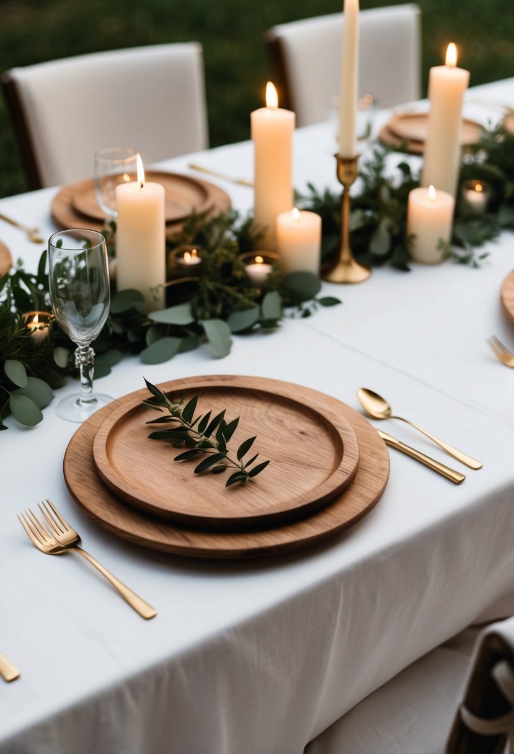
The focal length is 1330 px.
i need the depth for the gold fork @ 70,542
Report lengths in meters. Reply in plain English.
Roughly 1.28m.
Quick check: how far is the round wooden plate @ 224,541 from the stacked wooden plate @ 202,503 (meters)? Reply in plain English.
Roughly 0.06m.
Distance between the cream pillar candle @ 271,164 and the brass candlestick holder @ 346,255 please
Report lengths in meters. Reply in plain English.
0.16m
